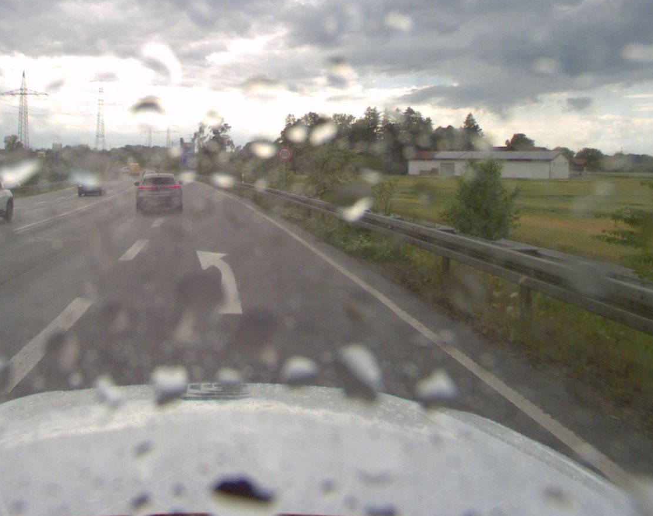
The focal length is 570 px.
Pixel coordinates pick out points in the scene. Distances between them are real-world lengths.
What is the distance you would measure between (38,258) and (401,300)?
655 cm

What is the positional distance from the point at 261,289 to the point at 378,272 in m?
2.22

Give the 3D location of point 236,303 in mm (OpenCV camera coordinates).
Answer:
(-1054, 516, 6534)

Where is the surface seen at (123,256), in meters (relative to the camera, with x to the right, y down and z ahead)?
(-3.72, 0.02, 10.00)

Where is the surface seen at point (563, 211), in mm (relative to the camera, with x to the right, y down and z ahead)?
(24761, -5526, 69750)

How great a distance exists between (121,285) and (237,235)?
5.83m

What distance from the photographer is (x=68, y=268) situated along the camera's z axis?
8639 mm

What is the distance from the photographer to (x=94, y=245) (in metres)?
11.7

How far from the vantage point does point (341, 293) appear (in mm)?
7128

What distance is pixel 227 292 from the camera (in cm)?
706

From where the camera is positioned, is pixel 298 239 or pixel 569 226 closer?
pixel 298 239

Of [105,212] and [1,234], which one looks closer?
[1,234]

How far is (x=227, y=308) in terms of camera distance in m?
6.40

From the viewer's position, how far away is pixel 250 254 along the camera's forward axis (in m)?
10.3

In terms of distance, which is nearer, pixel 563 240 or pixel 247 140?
pixel 247 140

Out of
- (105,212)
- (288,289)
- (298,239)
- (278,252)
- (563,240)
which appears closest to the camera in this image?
(288,289)

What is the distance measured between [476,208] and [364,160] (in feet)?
69.7

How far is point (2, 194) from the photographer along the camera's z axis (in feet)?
56.5

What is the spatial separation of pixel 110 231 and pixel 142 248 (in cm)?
345

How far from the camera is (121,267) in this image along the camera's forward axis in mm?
8714

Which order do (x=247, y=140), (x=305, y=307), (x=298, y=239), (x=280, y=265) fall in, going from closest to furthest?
1. (x=305, y=307)
2. (x=280, y=265)
3. (x=298, y=239)
4. (x=247, y=140)

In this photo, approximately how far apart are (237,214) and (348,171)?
25862mm

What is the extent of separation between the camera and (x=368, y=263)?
9.87m
